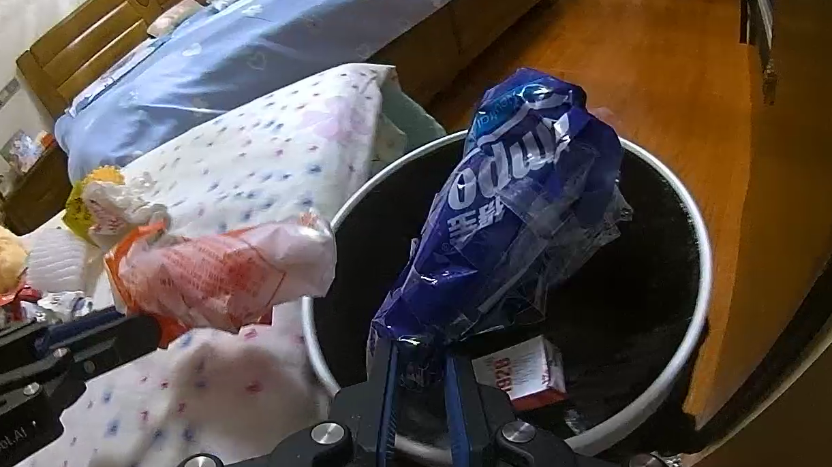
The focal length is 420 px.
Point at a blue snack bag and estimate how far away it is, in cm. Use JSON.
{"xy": [530, 202], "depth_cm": 10.3}
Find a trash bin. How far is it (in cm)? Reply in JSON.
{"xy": [655, 306], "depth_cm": 20.7}
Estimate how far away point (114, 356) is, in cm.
13.2
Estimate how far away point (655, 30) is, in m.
1.199
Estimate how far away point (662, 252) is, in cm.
19.9
